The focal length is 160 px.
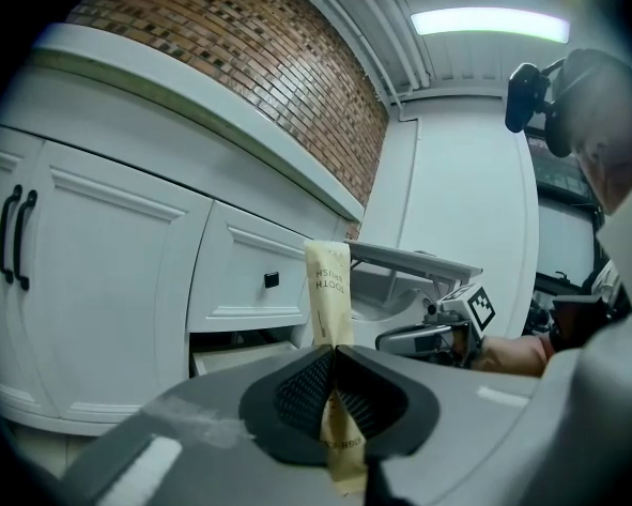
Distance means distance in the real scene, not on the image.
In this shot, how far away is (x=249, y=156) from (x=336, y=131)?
0.973m

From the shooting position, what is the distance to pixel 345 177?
3.576 ft

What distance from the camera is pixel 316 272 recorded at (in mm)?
113

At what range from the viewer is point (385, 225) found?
1.235m

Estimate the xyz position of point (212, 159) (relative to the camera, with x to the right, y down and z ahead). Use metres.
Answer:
(-0.156, -0.141, 0.205)

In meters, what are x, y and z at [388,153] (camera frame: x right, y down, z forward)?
(0.696, -0.986, 1.362)

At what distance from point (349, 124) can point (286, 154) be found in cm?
112.0

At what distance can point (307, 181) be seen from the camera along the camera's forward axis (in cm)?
30.5

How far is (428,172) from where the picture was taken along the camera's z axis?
110.3 centimetres

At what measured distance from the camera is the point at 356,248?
705mm

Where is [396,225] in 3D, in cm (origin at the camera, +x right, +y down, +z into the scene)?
(63.0, -22.5, 118.2)

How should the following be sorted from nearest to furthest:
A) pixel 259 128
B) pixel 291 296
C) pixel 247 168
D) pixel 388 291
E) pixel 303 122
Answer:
pixel 259 128
pixel 247 168
pixel 291 296
pixel 303 122
pixel 388 291

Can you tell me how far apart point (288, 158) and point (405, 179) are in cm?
134.4

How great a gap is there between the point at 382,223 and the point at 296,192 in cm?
110.4

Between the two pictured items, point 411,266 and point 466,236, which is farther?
point 466,236

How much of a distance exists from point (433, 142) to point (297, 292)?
173.2cm

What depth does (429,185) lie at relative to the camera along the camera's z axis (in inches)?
42.56

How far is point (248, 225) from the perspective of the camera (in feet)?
0.876

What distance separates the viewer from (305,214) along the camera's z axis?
354mm

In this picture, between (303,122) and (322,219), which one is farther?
(303,122)

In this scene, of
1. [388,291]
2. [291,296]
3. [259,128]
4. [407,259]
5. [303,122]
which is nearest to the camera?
[259,128]

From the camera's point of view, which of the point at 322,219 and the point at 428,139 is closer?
the point at 322,219

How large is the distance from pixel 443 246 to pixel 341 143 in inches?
39.51
